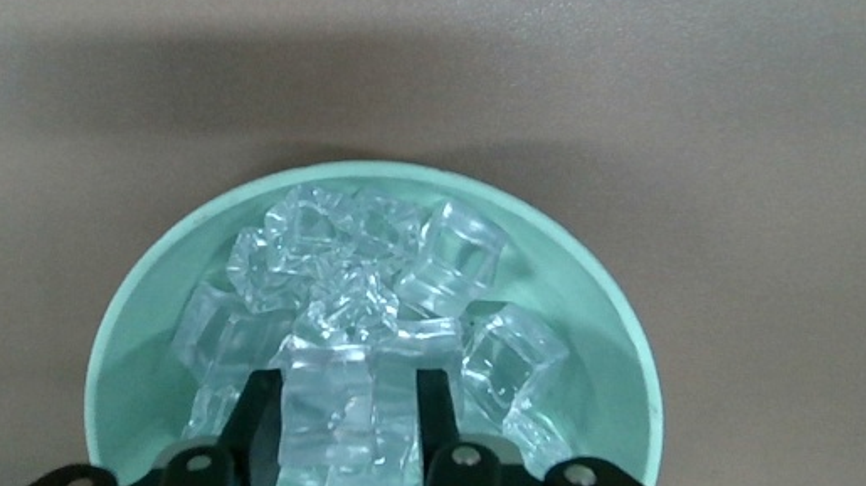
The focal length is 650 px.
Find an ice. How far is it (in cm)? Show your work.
Pixel: (463, 243)
Edge pixels: (421, 245), (492, 280)
Size in the image = sqrt((492 - 421)**2 + (280 - 245)**2) = 79 px
Real size ~ 2.2 cm
Distance = focal length * real size / size in the image = 650 * 2.2 / 79 = 18.1 cm
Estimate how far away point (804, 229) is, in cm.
19.2
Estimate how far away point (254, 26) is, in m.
0.184
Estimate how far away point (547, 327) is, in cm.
17.8
